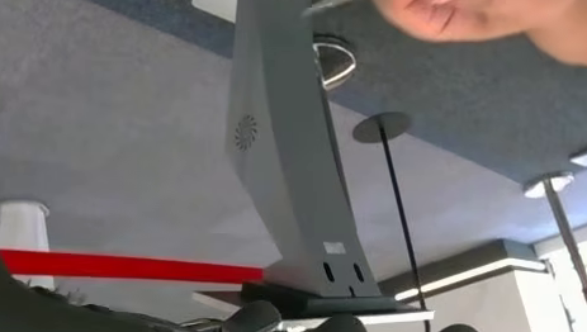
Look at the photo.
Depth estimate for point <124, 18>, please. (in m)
It's about 1.62 metres away.
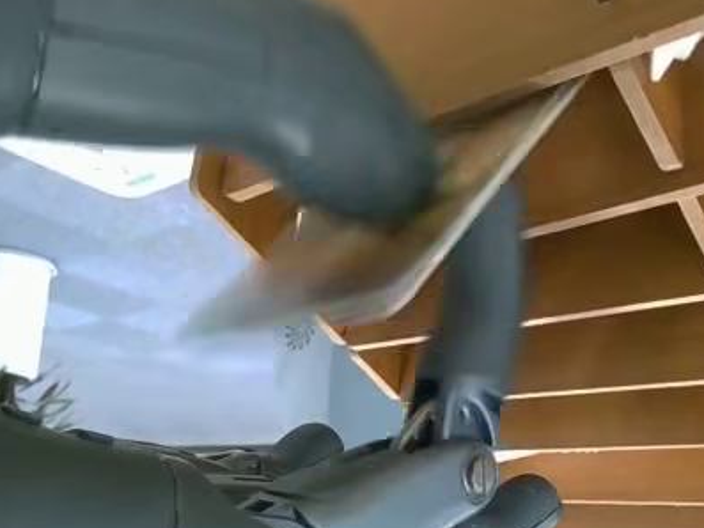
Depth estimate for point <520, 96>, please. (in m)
It's about 0.13 metres away.
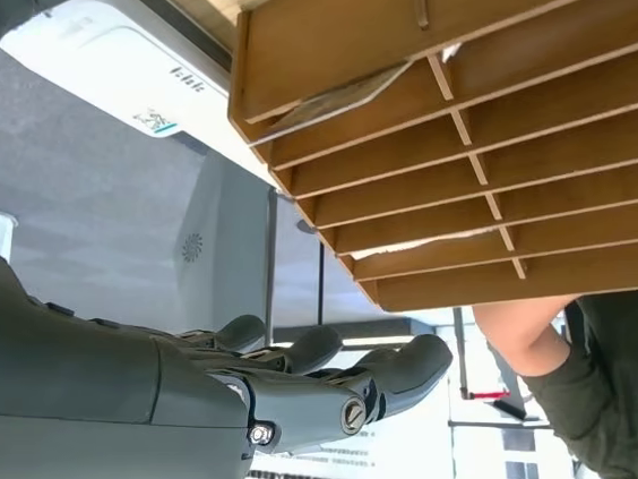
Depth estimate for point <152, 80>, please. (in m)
It's about 0.29 metres away.
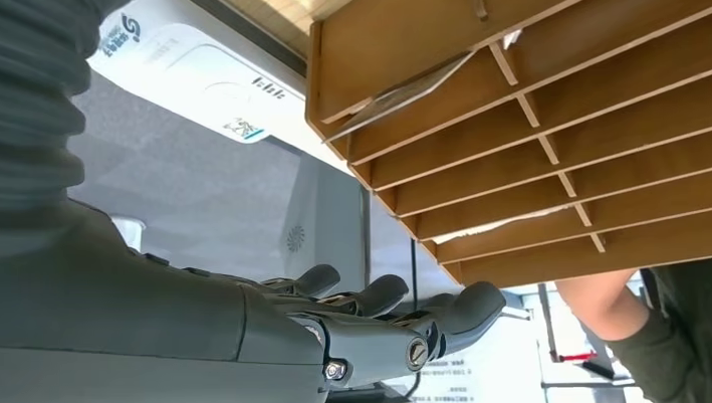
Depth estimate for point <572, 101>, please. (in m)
It's about 0.20 metres away.
